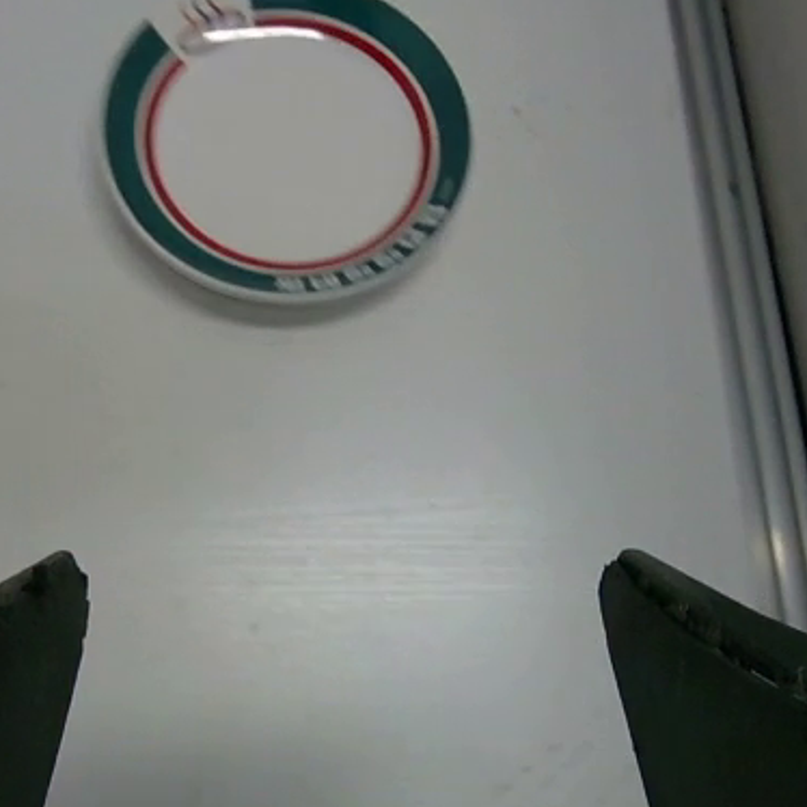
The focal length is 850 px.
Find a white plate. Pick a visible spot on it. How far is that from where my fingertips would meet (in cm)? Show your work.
Where the fingertips would meet: pixel (336, 563), depth: about 14.9 cm
White plate: pixel (285, 128), depth: about 47.2 cm
Forward = object depth - fingertip depth = 47.2 - 14.9 = 32.3 cm
Right of the fingertips: about -3.3 cm
Down from the fingertips: about -19.2 cm
Total distance = sqrt(forward^2 + right^2 + down^2) = sqrt(32.3^2 + (-3.3)^2 + (-19.2)^2) = 37.7 cm
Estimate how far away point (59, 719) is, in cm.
13.3
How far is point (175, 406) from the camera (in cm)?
43.2
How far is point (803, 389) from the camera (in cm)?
49.9
